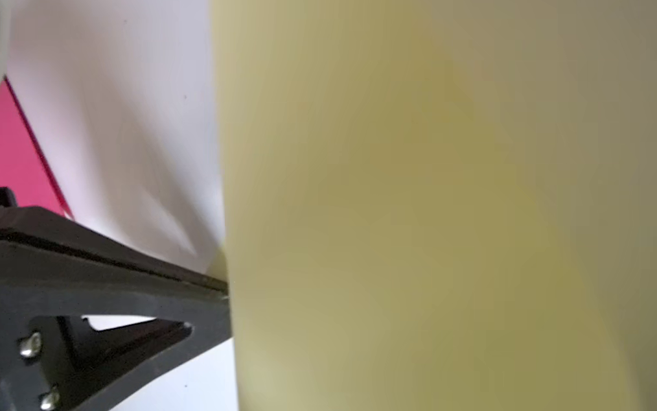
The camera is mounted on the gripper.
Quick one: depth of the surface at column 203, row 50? 106 mm.
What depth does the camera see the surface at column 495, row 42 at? 73 mm.
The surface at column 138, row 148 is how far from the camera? 144 mm.
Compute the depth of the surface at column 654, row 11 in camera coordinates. 62 mm.
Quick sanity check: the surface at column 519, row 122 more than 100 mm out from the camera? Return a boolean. False
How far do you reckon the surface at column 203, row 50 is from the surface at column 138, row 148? 53 mm.
